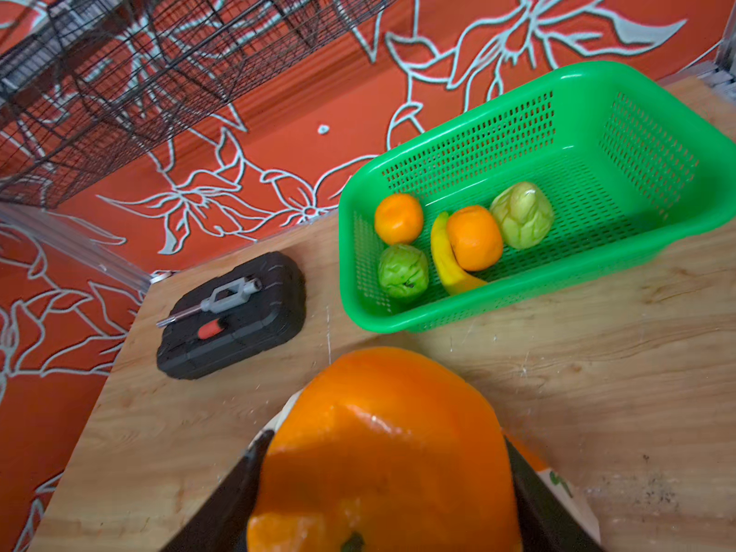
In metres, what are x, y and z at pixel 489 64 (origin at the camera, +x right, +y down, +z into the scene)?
(0.176, -0.285, 0.428)

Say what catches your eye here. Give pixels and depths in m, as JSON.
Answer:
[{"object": "basket", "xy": [571, 71], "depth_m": 0.363}, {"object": "black tool case", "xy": [236, 315], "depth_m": 0.475}, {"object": "big orange", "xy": [380, 430], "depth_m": 0.072}, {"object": "banana", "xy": [447, 273], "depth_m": 0.373}]

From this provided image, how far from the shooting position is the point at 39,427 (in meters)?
0.61

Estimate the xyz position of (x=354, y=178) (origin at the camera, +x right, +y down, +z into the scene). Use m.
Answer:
(-0.019, -0.135, 0.456)

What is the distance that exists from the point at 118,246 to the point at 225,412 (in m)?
0.51

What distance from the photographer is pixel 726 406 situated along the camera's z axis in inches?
9.40

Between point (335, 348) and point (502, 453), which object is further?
point (335, 348)

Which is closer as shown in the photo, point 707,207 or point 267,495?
point 267,495

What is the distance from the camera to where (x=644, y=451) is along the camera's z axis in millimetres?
249

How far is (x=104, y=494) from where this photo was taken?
0.52 m

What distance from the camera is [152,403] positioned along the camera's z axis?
22.48 inches

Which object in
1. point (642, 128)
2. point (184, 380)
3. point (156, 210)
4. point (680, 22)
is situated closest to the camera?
point (642, 128)

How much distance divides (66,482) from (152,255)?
0.43m

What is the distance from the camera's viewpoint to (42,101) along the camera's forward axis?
0.47 m

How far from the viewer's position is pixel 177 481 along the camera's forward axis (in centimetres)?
46.0

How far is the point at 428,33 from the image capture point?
15.89 inches

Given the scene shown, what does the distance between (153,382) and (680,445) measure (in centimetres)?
74.3

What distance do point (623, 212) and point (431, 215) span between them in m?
0.24
